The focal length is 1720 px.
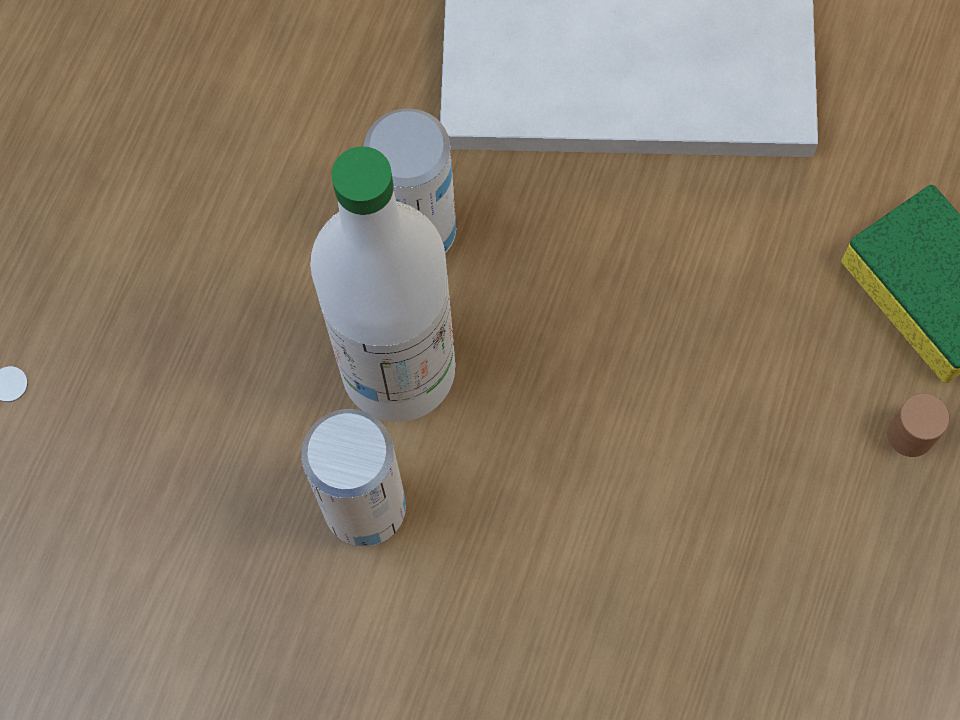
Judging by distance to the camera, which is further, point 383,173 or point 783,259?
point 783,259

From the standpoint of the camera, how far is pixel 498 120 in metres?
1.18

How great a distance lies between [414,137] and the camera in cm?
104.8

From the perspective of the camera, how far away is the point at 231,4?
1233 mm

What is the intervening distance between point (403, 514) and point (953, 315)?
1.235ft

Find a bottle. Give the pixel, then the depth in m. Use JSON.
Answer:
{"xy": [384, 293], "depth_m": 0.936}

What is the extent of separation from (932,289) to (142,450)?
525 millimetres

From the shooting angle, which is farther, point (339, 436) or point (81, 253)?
point (81, 253)

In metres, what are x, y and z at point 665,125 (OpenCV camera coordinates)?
(0.126, -0.160, 1.172)

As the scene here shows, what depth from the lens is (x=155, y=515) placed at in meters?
1.11

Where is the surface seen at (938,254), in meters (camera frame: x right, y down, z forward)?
(0.299, -0.069, 1.121)

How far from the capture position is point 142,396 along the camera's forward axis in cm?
113.8

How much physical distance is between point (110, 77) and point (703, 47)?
0.42 m

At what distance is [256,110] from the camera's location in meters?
1.21

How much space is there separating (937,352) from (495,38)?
1.211 feet

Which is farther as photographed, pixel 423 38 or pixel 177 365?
pixel 423 38

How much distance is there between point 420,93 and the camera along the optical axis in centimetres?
120.7

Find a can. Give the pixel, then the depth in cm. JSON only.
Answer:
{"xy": [355, 476], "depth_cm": 97.9}

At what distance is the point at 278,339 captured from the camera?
1.15 metres
